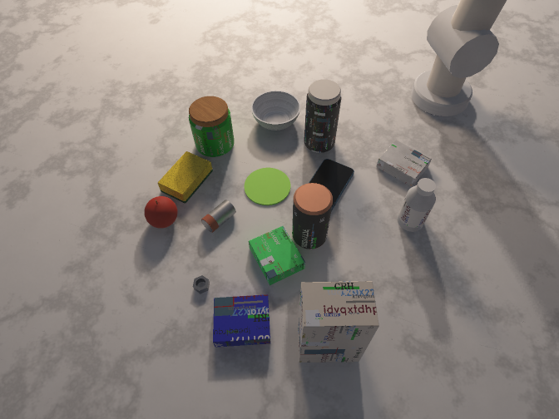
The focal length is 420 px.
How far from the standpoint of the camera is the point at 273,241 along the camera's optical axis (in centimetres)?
75.2

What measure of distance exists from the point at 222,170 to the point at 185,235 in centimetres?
17.1

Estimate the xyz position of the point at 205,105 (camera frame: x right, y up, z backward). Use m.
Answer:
(-0.150, 0.211, -0.844)

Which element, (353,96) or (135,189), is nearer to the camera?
(135,189)

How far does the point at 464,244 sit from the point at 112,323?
643mm

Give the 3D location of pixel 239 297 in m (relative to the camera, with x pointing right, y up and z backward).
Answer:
(-0.066, -0.146, -0.693)

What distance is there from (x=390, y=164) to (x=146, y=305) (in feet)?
1.780

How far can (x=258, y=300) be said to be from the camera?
0.689 metres

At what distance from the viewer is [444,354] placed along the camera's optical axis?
0.664 meters

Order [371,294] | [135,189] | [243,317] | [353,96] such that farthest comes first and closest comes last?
[353,96]
[135,189]
[243,317]
[371,294]

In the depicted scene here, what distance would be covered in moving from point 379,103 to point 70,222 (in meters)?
0.731

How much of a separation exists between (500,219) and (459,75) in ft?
1.037

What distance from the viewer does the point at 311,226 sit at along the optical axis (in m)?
0.704

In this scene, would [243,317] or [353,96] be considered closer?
[243,317]

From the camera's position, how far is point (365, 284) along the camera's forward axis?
54.9cm

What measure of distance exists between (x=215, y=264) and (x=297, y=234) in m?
0.159

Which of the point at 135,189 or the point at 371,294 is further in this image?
the point at 135,189

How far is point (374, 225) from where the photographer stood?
802 millimetres

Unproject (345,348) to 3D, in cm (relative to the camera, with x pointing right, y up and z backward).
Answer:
(9.5, -20.0, -59.8)

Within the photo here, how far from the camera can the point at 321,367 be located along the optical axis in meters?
0.654

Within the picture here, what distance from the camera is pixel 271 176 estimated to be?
2.845 feet

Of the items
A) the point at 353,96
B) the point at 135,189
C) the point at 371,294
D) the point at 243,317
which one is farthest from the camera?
the point at 353,96

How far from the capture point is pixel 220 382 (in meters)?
0.643
